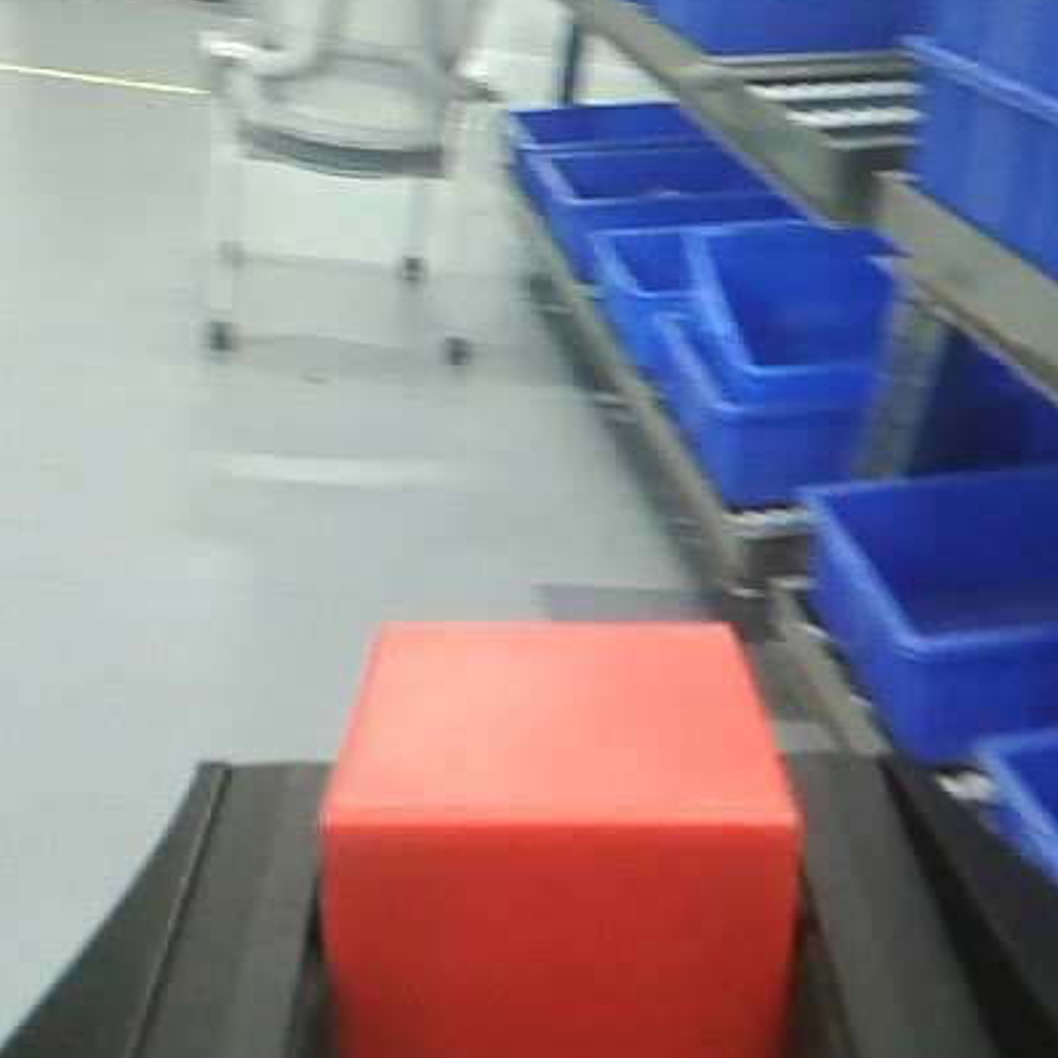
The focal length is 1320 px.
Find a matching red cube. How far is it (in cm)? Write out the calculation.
Location: (560, 827)
Edge pixels: (323, 899), (795, 899)
Size in the image = 795 - 323 = 472 px
Actual size ≈ 3.3 cm
Depth = focal length * actual size / size in the image = 1320 * 3.3 / 472 = 9.2 cm
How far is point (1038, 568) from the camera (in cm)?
165.6
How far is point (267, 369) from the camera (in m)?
2.50
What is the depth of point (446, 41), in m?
2.33
